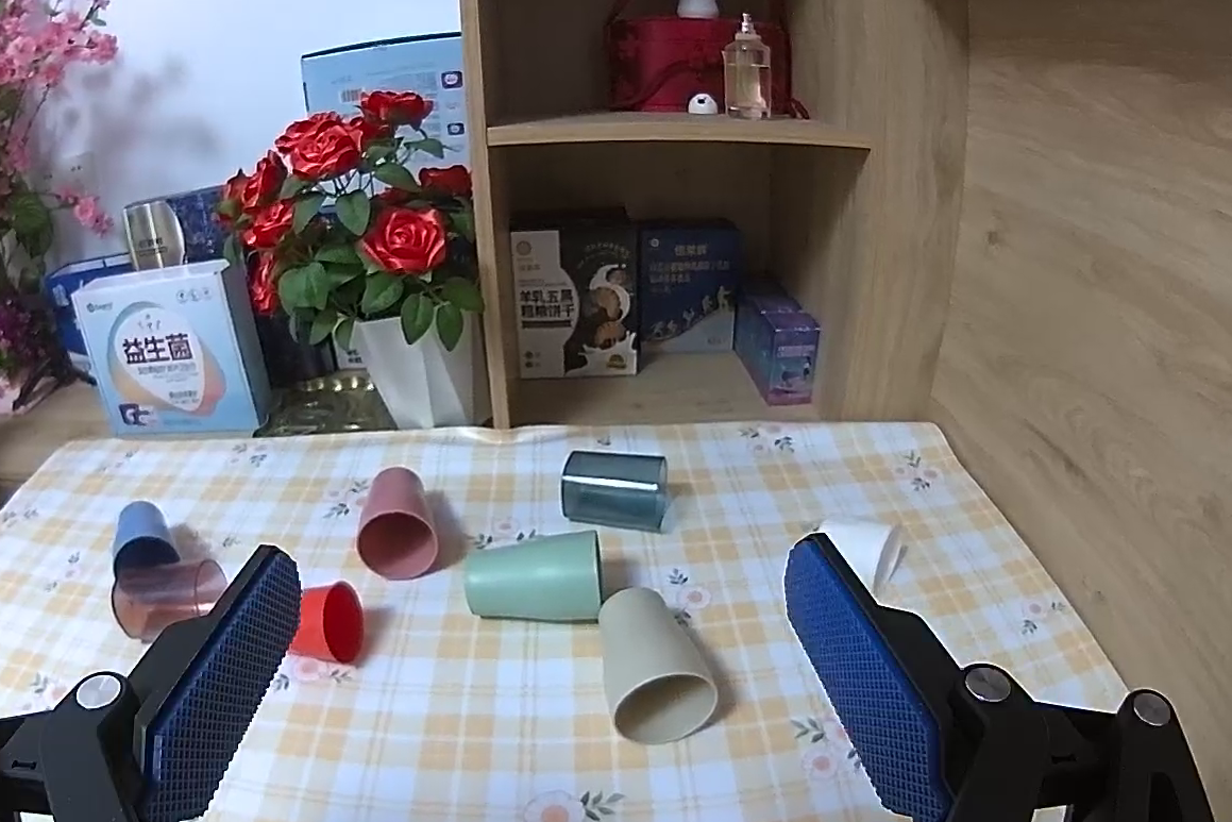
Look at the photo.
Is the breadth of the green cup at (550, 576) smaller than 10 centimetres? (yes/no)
yes

